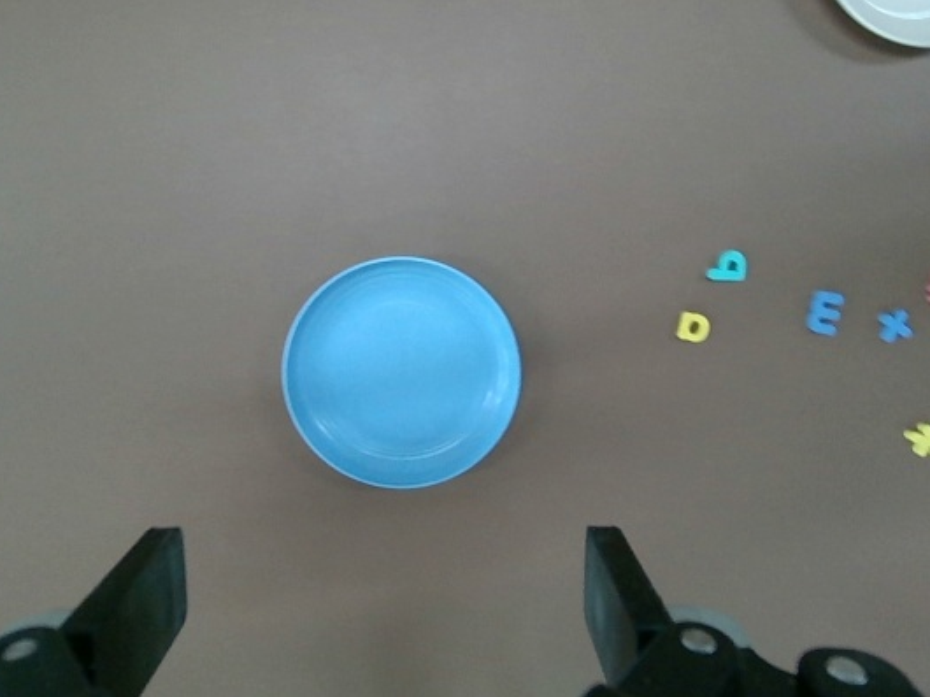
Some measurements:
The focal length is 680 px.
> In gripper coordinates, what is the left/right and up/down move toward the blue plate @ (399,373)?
left by 1.7 cm, then down by 5.0 cm
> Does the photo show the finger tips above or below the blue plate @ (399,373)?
below
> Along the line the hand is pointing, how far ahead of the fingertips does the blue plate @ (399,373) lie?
41.7 cm
